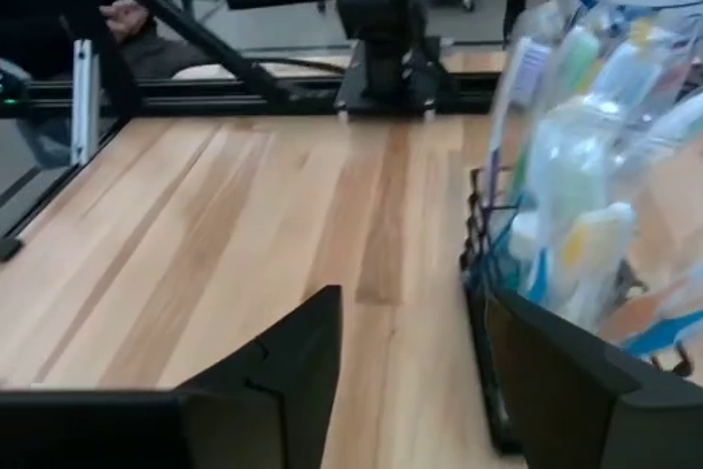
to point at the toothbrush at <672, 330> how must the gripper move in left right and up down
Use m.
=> 0.12 right, 0.05 down
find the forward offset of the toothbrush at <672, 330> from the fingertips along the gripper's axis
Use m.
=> 0.06
